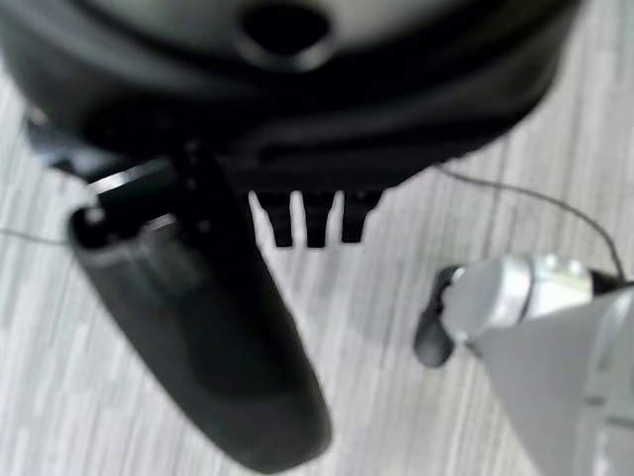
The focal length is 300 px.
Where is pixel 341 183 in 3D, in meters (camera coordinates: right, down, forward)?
(0.006, -0.016, 0.075)

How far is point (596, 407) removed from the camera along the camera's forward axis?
11.0 cm

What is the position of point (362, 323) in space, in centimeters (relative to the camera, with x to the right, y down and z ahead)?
(9.2, 15.1, 60.0)

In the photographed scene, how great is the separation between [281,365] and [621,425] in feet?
0.389

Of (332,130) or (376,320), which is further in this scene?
(376,320)

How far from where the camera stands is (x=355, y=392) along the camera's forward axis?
596mm

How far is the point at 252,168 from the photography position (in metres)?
0.066

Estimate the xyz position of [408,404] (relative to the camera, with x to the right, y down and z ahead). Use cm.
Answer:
(18.3, 30.8, 59.2)

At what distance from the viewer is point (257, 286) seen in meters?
0.066

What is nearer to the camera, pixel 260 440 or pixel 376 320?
pixel 260 440

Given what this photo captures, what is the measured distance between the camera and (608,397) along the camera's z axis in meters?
0.105

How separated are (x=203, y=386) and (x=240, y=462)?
3.4 centimetres

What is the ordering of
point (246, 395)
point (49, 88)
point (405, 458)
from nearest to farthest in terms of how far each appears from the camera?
1. point (49, 88)
2. point (246, 395)
3. point (405, 458)

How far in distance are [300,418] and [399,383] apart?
58.4 cm

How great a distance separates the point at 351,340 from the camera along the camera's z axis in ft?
1.966

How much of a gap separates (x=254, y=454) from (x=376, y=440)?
619 millimetres

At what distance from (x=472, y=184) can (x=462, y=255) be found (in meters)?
0.143

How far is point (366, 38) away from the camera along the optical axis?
0.044 m

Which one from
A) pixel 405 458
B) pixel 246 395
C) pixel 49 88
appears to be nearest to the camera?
pixel 49 88

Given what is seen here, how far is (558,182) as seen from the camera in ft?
1.971

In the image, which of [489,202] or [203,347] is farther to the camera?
[489,202]

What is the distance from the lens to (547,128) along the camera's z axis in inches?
23.74

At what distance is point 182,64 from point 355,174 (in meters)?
0.040
